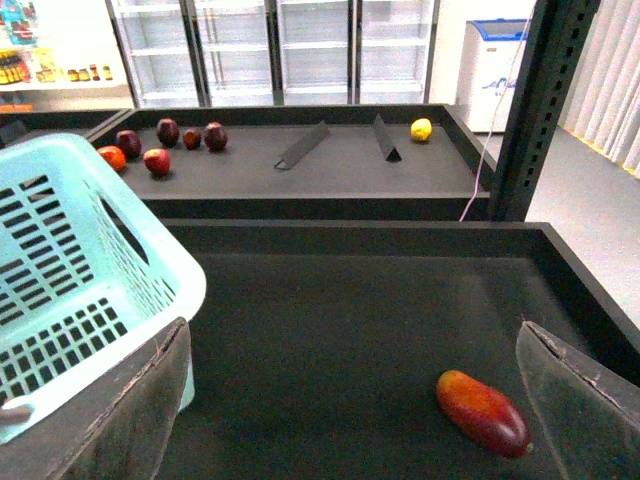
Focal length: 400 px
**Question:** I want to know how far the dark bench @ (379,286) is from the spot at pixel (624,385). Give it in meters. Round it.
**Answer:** The distance separating the dark bench @ (379,286) and the spot at pixel (624,385) is roughly 0.67 m.

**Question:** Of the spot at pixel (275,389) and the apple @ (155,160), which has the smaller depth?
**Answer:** Looking at the spot at pixel (275,389) and the apple @ (155,160), the camera sits closer to the spot at pixel (275,389).

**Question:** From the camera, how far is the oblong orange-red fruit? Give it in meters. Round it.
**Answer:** Seen from the camera, the oblong orange-red fruit lies at a depth of 0.47 m.

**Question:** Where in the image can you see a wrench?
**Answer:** I don't see a wrench.

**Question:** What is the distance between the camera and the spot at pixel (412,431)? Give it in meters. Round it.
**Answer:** The image puts the spot at pixel (412,431) at a depth of 0.50 m.

